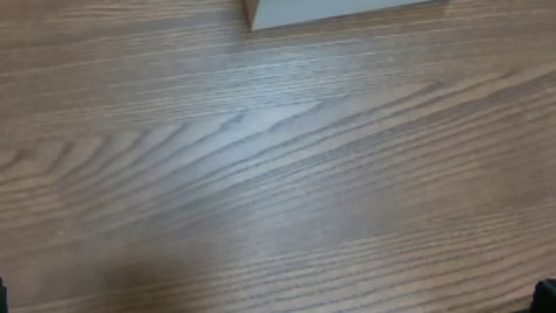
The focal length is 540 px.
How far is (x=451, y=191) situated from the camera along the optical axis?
46.9 cm

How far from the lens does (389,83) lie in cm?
46.8

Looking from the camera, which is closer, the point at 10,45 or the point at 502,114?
the point at 10,45

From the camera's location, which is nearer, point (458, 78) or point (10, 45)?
point (10, 45)

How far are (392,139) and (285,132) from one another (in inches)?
3.68

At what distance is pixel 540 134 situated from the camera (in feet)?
1.584

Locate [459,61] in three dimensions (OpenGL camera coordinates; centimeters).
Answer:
(16.4, 8.6, -47.8)

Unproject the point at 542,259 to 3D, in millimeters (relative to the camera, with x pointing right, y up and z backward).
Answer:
(229, -88, -475)

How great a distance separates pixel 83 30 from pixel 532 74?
400mm

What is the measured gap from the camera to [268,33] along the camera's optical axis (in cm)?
45.7

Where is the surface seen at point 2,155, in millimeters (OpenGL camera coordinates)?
(-220, 1, -423)

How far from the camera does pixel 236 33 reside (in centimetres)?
45.4

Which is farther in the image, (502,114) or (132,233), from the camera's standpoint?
(502,114)

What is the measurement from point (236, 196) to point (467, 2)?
275mm

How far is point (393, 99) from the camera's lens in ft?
1.534

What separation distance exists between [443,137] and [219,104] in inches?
7.77

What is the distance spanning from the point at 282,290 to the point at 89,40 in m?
0.260

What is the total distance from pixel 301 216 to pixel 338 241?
36 mm

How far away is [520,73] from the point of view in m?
0.484

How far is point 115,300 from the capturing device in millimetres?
428

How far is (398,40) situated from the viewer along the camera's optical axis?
472 millimetres
